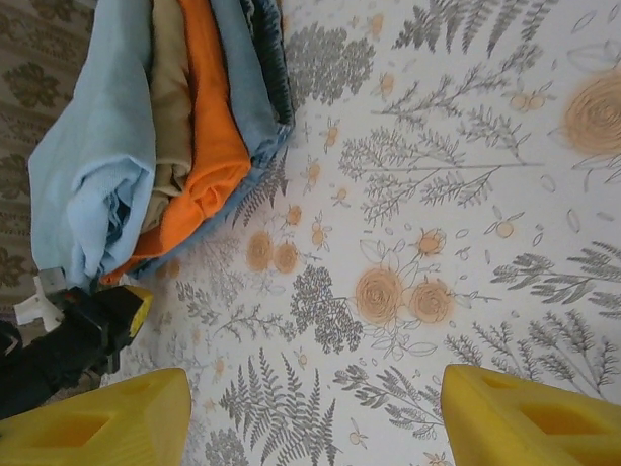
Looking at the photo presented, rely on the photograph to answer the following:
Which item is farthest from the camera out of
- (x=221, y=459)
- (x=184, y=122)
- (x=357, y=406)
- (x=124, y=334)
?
(x=124, y=334)

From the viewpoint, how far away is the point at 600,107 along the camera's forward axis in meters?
0.205

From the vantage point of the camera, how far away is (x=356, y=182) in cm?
31.6

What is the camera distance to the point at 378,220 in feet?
0.970

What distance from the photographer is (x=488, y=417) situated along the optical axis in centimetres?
7.1

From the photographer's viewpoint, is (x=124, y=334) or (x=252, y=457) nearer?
(x=252, y=457)

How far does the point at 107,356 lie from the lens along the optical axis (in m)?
0.441

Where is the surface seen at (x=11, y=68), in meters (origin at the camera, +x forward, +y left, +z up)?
(0.578, 0.440, 0.242)

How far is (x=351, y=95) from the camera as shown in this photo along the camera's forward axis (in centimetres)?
33.4

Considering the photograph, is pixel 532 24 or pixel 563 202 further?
pixel 532 24

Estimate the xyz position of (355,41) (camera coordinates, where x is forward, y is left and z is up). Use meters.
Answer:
(0.340, -0.038, 0.165)

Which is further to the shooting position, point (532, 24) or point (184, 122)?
point (184, 122)

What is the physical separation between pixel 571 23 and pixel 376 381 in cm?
25.0

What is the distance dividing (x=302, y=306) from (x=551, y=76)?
239mm

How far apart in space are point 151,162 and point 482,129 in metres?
0.235

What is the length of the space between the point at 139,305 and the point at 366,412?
30.6 cm

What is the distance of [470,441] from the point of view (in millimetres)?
79

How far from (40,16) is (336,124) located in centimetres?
55.6

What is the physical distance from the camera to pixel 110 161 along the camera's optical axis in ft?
0.928

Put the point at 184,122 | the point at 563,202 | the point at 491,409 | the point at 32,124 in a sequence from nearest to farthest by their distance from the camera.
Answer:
the point at 491,409
the point at 563,202
the point at 184,122
the point at 32,124

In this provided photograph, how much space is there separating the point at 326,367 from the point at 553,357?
0.528 feet

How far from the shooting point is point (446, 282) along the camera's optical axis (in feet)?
0.823

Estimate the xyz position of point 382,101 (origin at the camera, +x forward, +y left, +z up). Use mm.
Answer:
(309, -56, 103)
